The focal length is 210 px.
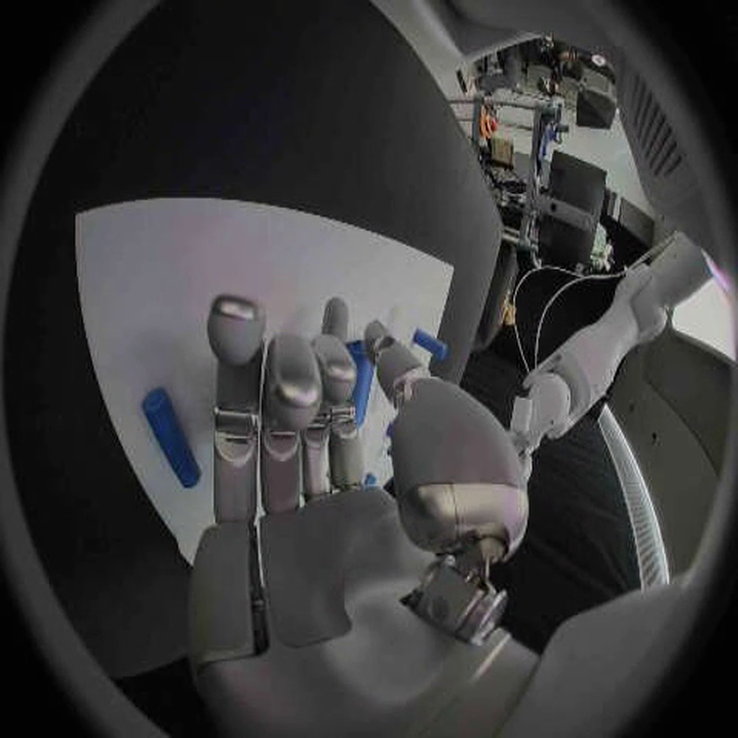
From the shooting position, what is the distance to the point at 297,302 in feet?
0.410

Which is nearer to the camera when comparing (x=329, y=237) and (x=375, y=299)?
(x=329, y=237)

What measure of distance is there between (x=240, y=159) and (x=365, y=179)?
0.090 m

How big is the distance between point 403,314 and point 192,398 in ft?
0.659

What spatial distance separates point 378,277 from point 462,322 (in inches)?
13.81

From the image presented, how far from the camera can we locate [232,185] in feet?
0.244

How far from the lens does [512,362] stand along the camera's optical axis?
8.104 ft

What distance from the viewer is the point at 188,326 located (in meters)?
0.081

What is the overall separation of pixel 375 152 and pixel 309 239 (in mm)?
81

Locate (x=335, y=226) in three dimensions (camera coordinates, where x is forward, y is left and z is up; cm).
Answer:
(12.5, 1.8, 7.5)

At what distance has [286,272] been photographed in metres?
0.112

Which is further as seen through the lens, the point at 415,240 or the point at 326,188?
the point at 415,240

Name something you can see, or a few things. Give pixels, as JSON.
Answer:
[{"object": "blue cylinder", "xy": [172, 437]}]

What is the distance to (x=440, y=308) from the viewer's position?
11.94 inches

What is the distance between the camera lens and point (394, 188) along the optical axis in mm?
153

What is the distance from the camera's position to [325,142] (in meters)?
0.097

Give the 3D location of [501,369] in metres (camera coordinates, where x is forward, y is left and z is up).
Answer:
(2.278, -1.772, -0.017)

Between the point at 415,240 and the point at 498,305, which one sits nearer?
the point at 415,240
